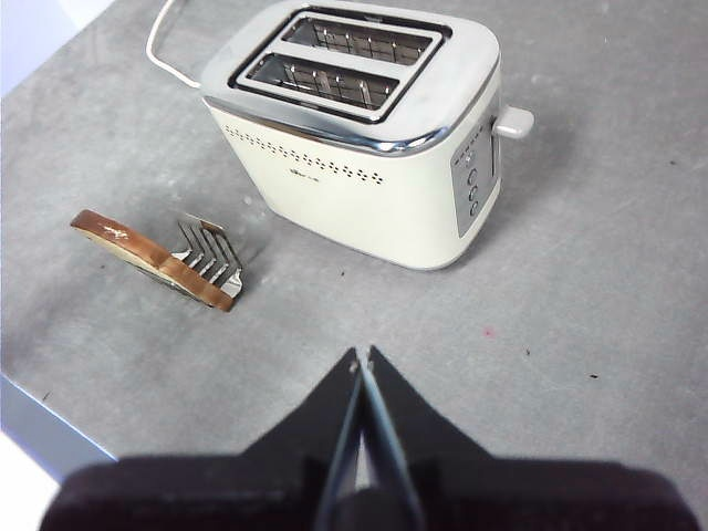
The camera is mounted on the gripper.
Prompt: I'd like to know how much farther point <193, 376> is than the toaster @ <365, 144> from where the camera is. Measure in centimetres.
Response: roughly 13.2 cm

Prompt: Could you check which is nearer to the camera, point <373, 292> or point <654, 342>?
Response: point <654, 342>

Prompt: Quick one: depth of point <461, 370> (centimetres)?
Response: roughly 43.0 cm

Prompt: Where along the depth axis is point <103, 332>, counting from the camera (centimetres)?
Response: roughly 53.8 cm

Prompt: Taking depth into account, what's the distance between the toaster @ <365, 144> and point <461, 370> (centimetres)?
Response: roughly 21.0 cm

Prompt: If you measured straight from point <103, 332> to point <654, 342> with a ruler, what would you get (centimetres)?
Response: roughly 53.2 cm

